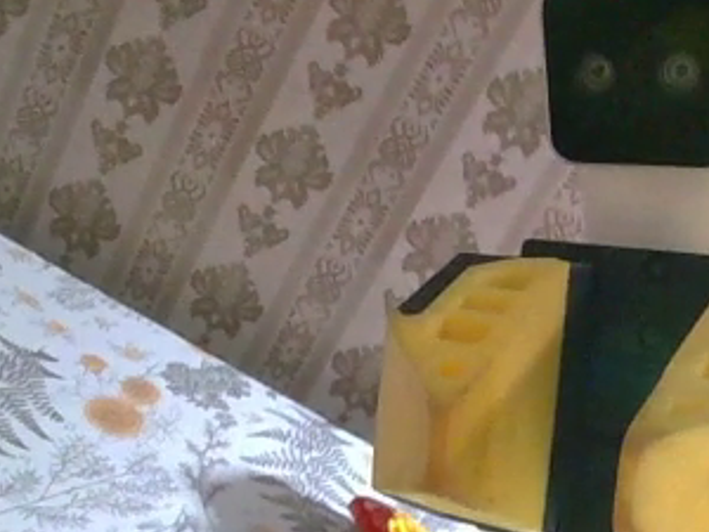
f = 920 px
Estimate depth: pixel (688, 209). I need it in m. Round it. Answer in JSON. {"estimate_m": 0.21}
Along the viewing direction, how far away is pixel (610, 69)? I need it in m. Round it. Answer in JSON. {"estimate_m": 0.19}
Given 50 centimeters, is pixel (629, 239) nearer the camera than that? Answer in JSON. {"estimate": true}
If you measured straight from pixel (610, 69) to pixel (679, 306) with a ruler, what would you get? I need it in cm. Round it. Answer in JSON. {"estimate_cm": 5}
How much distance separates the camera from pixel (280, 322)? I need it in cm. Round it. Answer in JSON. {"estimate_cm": 81}
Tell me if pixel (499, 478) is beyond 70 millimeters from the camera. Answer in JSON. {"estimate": true}
